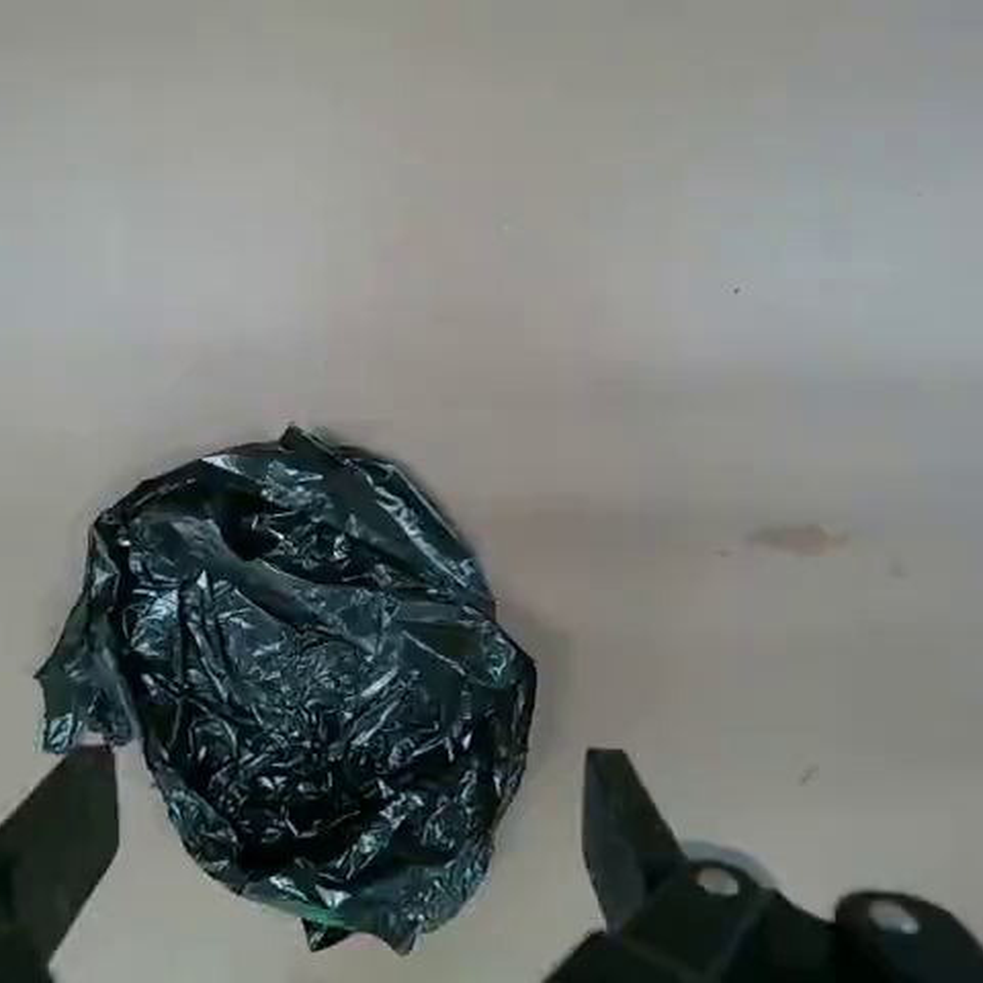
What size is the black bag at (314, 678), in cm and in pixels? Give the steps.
True span: about 36.6 cm
Endpoints: (103, 515), (496, 819)
Span in the image = sqrt((496 - 103)^2 + (819 - 515)^2) = 497 px
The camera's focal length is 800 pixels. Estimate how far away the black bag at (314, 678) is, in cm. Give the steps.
Distance from the camera = focal length * true span / span in the image = 800 * 36.6 / 497 = 58.9 cm
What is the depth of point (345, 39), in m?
0.53
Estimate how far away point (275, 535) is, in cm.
51.6
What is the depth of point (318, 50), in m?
0.53
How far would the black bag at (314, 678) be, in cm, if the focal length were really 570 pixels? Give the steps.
Distance from the camera = focal length * true span / span in the image = 570 * 36.6 / 497 = 42.0 cm
